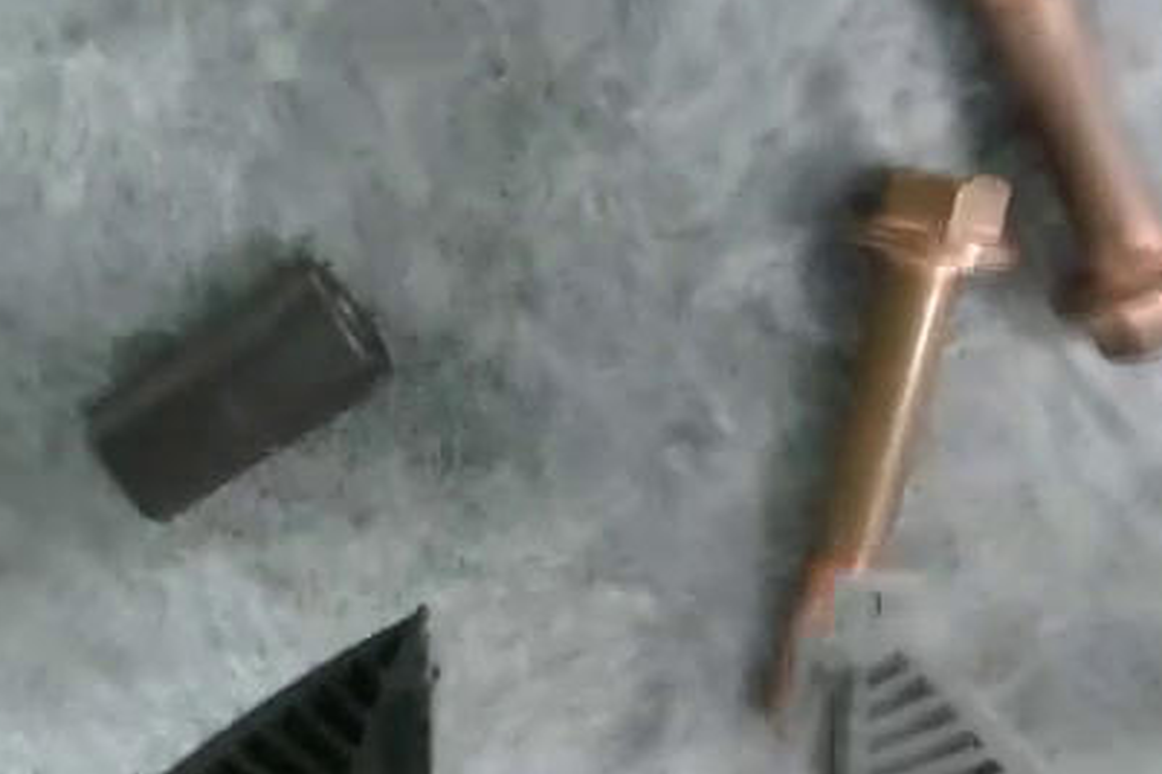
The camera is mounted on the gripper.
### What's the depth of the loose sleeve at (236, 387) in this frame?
The loose sleeve at (236, 387) sits about 15.6 cm away.

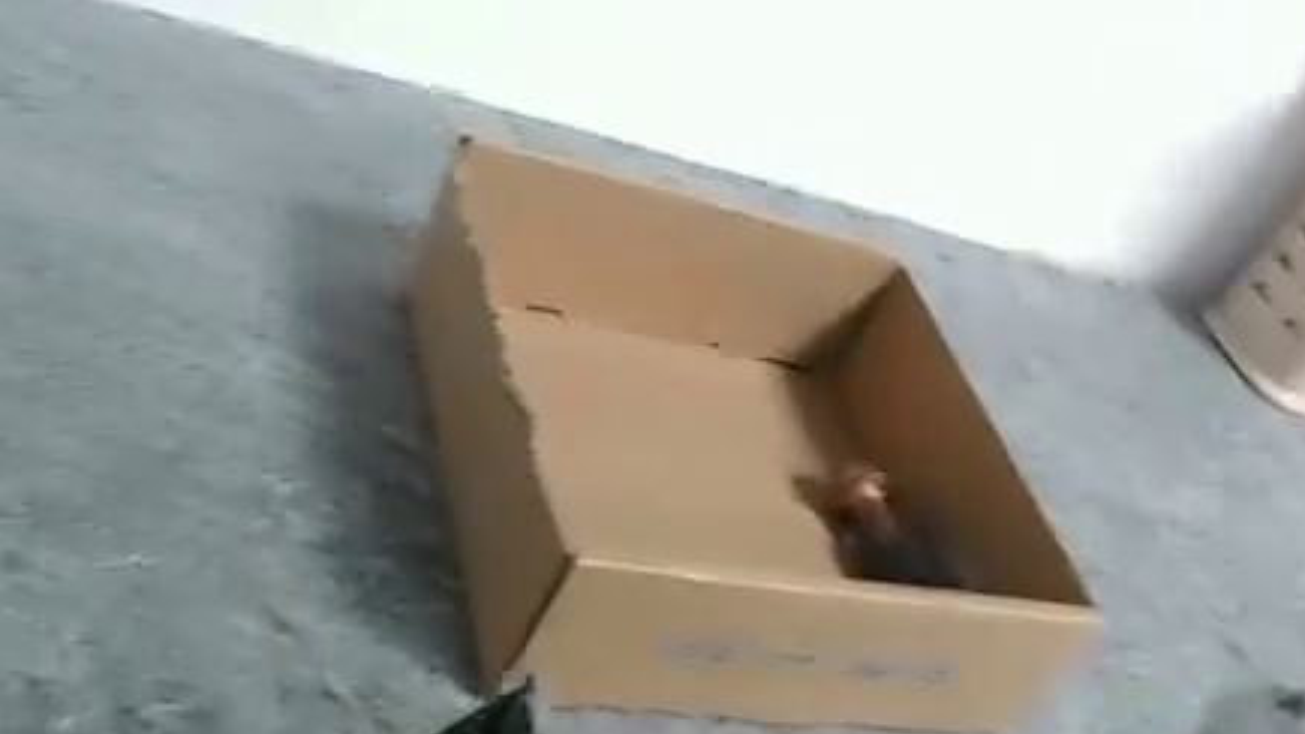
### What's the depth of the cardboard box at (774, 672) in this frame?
The cardboard box at (774, 672) sits about 32.2 cm away.

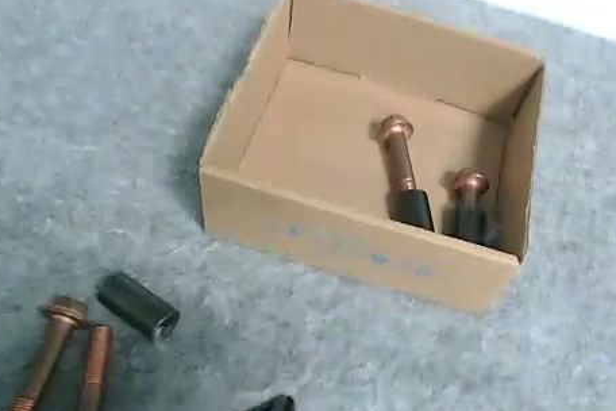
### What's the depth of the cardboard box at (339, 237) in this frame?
The cardboard box at (339, 237) sits about 29.1 cm away.

